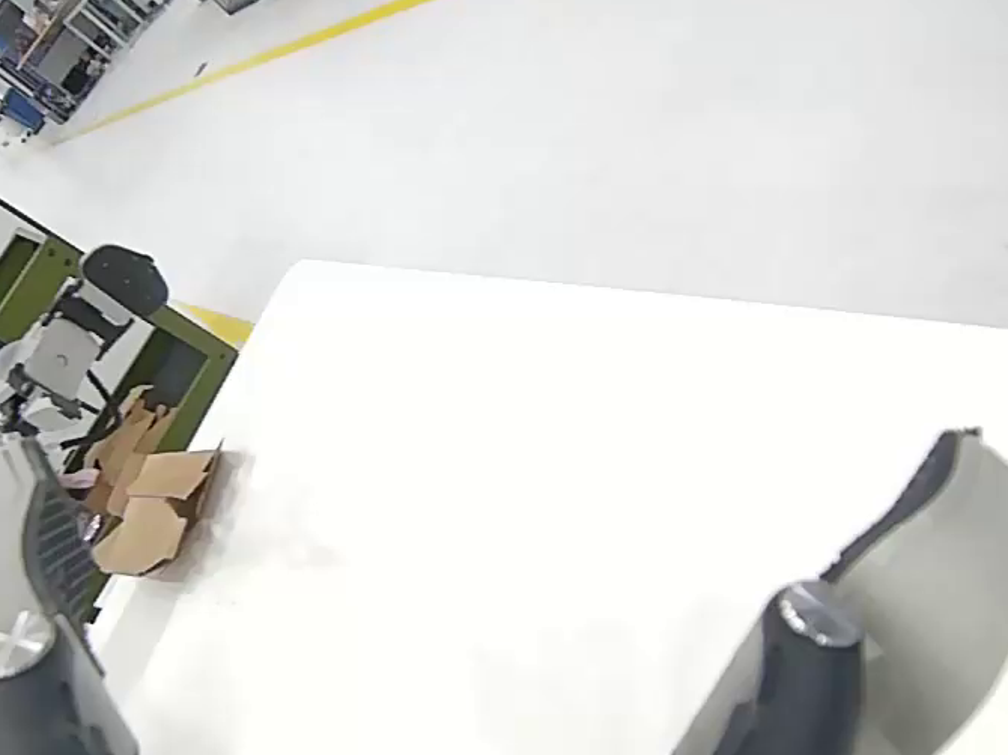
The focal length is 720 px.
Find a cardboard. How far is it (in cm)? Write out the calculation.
Pixel: (161, 483)
Edge pixels: (129, 573), (176, 452)
Size in the image = √((176 - 129)² + (573 - 452)²) = 130 px
Physical size ≈ 13.0 cm
Depth = focal length · physical size / size in the image = 720 · 13.0 / 130 = 72.0 cm
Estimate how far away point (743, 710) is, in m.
0.072
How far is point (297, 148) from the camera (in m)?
2.694
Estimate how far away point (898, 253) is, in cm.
104.5
